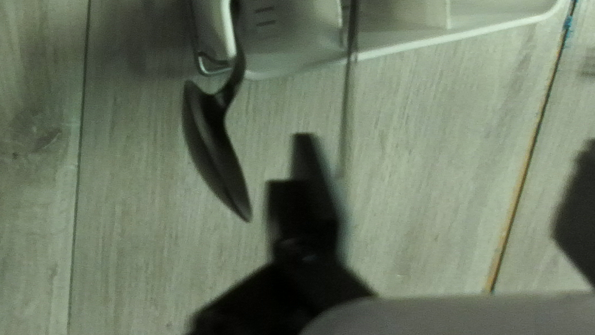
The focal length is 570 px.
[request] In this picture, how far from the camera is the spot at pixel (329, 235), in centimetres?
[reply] 11.7cm
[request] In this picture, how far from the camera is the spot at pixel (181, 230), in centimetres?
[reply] 36.2cm
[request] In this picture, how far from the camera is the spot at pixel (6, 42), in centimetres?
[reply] 29.2cm
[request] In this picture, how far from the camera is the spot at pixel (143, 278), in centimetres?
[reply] 36.4cm
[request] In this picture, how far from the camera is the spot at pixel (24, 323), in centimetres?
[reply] 34.5cm
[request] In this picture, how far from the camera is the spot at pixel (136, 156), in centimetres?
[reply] 33.7cm
